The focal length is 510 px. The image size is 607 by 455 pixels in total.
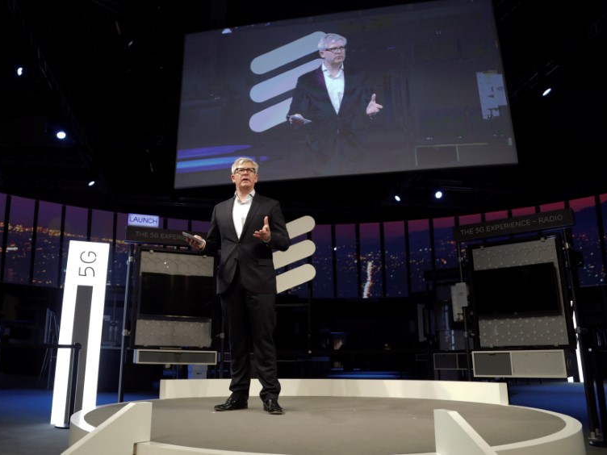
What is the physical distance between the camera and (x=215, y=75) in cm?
621

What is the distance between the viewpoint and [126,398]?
6.30 meters

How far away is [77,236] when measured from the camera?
47.7 ft

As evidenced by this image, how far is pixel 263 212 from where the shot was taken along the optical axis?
263cm

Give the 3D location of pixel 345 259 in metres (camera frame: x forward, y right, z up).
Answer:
(15.86, 1.31, -1.00)

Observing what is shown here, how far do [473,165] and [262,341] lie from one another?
3755 millimetres

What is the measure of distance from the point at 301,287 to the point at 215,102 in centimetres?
1099

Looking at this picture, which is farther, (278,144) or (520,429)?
(278,144)

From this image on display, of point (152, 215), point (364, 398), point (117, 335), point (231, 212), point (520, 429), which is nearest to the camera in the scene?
point (520, 429)

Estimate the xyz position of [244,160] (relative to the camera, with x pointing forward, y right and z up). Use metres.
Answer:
(2.62, -0.30, 0.35)

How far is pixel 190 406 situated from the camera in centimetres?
267

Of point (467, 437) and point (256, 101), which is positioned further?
point (256, 101)

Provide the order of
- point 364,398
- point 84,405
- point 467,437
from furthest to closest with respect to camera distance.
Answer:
point 84,405 > point 364,398 > point 467,437

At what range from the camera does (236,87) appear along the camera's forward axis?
6.13m

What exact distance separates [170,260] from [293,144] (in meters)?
2.08

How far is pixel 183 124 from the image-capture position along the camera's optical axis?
617 centimetres

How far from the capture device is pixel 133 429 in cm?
149

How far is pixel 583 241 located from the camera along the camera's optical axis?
13.3 metres

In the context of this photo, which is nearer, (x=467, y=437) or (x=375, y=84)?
(x=467, y=437)

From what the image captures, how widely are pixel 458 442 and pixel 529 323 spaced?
2871 millimetres

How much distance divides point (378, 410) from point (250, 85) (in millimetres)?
4578

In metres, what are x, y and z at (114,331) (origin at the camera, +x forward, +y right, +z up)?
(9.21, -3.45, -1.90)

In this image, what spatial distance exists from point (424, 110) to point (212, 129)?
248cm
